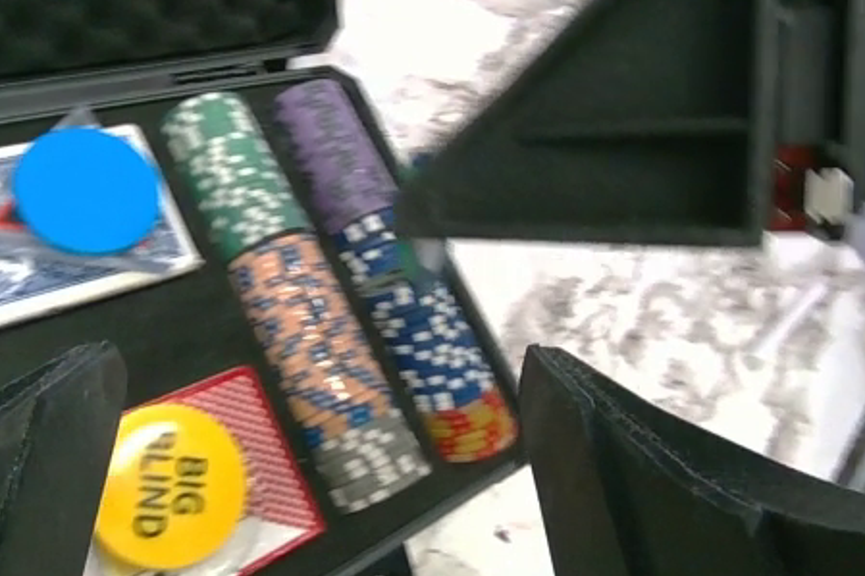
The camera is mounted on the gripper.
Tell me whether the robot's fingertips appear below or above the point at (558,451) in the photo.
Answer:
above
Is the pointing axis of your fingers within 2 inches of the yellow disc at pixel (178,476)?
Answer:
no
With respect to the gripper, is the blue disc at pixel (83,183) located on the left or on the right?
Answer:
left
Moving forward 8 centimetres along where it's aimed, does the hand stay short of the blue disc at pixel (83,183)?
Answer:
yes
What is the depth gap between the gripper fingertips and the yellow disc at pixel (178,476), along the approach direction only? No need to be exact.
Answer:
about 0.02 metres
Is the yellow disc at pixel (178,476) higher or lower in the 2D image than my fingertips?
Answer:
lower
